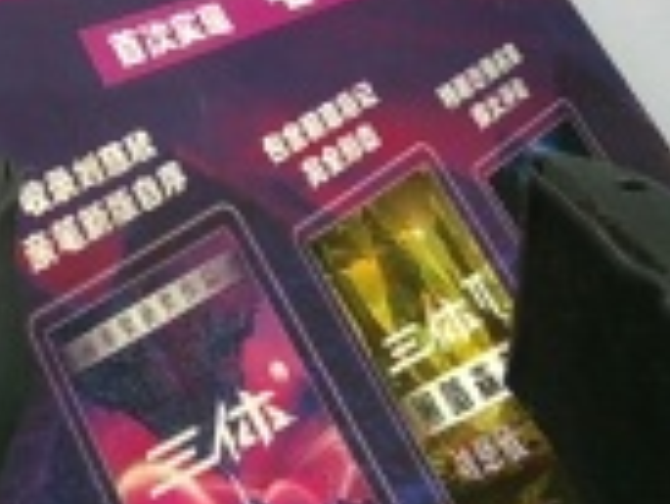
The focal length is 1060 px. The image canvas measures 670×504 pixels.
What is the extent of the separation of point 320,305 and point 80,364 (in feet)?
0.135

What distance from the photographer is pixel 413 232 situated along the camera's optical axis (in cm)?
17.7

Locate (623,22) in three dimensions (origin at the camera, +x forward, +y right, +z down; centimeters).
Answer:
(28.0, 7.3, -5.9)

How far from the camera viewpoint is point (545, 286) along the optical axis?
0.330 feet

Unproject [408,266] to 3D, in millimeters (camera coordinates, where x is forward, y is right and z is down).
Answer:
(172, 11, 2)

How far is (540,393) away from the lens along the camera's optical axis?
102 mm

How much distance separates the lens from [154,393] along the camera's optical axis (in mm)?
132

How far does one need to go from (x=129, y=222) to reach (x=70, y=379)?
0.025 m

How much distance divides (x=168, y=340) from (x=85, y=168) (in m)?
0.026

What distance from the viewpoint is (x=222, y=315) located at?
14.4 centimetres

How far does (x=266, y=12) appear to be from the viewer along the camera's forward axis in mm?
179

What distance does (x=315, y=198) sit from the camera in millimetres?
166

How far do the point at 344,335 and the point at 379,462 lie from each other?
0.060 ft

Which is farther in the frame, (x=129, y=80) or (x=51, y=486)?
(x=129, y=80)

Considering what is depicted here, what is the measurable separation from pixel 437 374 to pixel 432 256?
0.069ft

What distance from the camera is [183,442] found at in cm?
13.2

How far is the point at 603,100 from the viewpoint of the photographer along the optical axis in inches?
9.24

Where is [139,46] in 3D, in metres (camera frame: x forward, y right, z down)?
(0.156, -0.030, -0.031)

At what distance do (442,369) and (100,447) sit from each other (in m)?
0.060
